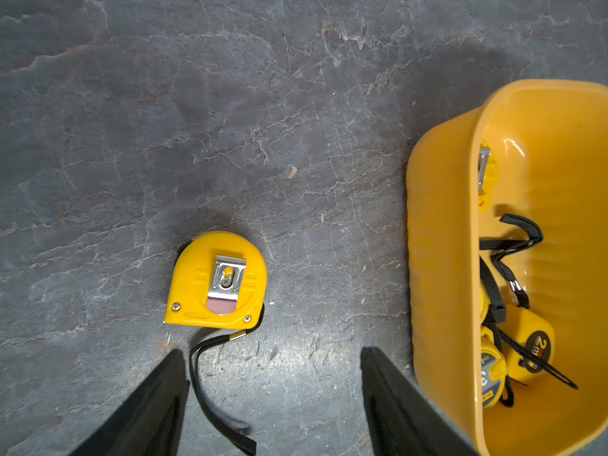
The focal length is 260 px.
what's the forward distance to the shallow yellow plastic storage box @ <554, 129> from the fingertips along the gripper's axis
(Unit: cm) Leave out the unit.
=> 15.5
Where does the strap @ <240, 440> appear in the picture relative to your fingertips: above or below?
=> below
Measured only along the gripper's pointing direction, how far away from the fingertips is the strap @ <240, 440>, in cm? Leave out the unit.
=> 3.0
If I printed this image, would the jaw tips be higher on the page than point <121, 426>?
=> yes
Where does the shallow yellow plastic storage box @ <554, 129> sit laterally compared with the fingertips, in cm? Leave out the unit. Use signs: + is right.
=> 23.2
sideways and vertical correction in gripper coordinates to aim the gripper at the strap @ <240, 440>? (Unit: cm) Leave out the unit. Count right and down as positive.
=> [-2.0, 11.6]
